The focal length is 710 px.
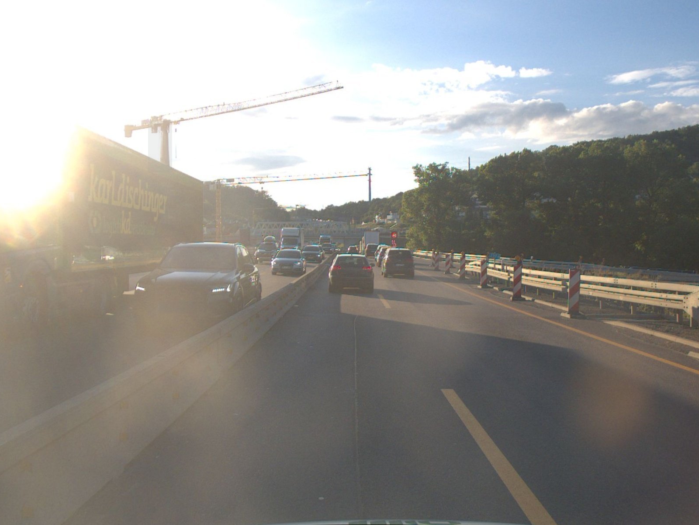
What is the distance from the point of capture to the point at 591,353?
1141 cm

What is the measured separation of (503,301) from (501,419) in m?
17.3

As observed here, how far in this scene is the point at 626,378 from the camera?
9011 millimetres

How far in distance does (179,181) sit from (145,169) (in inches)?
160

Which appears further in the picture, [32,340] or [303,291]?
[303,291]

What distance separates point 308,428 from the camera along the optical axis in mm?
6401

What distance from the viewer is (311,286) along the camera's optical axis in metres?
29.3

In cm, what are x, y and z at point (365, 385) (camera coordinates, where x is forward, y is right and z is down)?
(846, 19, 140)

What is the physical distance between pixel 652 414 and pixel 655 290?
1373 cm

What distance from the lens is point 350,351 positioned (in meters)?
11.3

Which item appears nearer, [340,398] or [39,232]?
[340,398]

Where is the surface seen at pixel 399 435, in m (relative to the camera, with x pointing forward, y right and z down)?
(6.06, 0.43, 1.42)

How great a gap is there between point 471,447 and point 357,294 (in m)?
20.2

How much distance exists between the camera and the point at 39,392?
26.0 ft

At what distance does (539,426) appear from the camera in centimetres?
645

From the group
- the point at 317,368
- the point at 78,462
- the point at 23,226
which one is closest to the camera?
the point at 78,462

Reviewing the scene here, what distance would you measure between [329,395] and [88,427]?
3763 mm

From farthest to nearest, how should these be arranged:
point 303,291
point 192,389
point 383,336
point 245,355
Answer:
point 303,291
point 383,336
point 245,355
point 192,389

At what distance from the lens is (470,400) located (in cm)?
754

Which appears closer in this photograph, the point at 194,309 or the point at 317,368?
the point at 317,368

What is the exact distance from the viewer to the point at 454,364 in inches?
398

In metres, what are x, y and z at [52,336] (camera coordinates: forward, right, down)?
(13.03, -5.43, 1.28)

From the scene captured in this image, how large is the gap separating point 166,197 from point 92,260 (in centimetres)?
660
